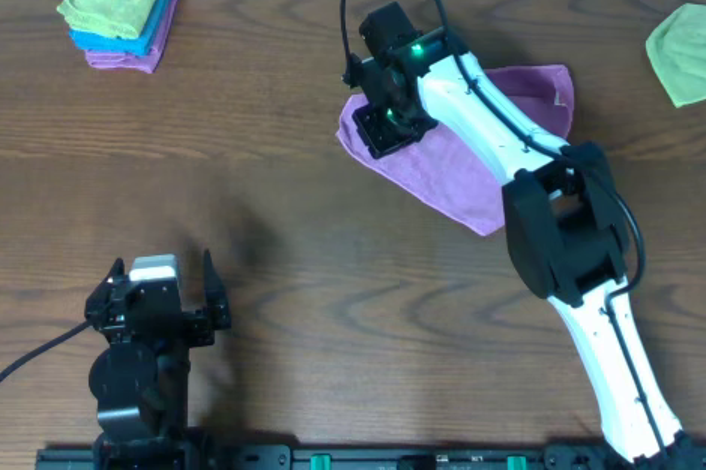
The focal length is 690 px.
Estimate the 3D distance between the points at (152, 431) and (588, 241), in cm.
41.1
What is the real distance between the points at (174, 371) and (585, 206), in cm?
42.1
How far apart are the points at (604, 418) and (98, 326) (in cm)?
52.8
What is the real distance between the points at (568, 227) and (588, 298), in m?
0.066
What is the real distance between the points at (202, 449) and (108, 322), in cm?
15.7
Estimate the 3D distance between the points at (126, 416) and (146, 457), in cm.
9.5
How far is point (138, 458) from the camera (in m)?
0.635
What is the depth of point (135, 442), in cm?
60.1
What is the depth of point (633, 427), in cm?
66.0
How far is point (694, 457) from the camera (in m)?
0.683
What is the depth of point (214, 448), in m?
0.701
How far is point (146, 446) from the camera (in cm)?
61.3
